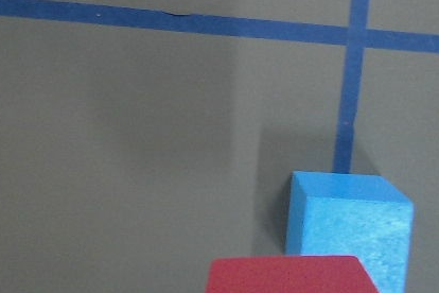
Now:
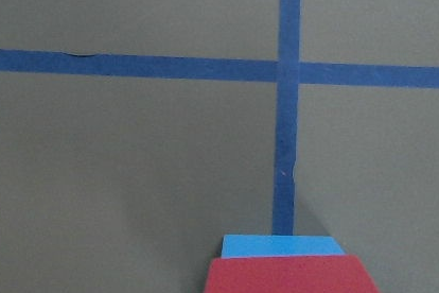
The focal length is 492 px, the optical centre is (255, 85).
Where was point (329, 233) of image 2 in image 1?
[379, 173]
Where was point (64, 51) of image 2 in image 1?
[163, 10]
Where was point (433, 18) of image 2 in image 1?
out of view
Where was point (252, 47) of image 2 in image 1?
[327, 14]
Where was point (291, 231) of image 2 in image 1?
[348, 171]
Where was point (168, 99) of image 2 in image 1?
[252, 56]
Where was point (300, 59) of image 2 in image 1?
[367, 27]
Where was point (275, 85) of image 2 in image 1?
[344, 48]
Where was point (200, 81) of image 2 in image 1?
[281, 41]
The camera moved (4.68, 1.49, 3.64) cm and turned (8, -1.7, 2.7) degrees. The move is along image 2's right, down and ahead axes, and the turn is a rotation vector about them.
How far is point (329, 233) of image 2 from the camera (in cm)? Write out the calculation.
Match in image 1: (379, 173)
Lens distortion: small
With the camera's turn undone = (379, 173) rotated by (-8, 1.7, -2.7) degrees = (405, 241)
Parallax in x = 405 - 329 = 76 px
Pixels from centre = 405 - 255 = 150 px
Depth = (focal length * move right - pixels from centre * move ahead) / parallax = (492 * 4.68 - 150 * 3.64) / 76 = (2302.56 - 546) / 76 = 1756.56 / 76 = 23.1 cm
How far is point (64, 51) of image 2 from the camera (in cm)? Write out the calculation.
Match in image 1: (163, 10)
Lens distortion: small
With the camera's turn undone = (163, 10) rotated by (-8, 1.7, -2.7) degrees = (177, 83)
Parallax in x = 177 - 64 = 113 px
Pixels from centre = 177 - 255 = -78 px
Depth = (focal length * move right - pixels from centre * move ahead) / parallax = (492 * 4.68 - (-78) * 3.64) / 113 = (2302.56 - (-283.92)) / 113 = 2586.48 / 113 = 22.9 cm
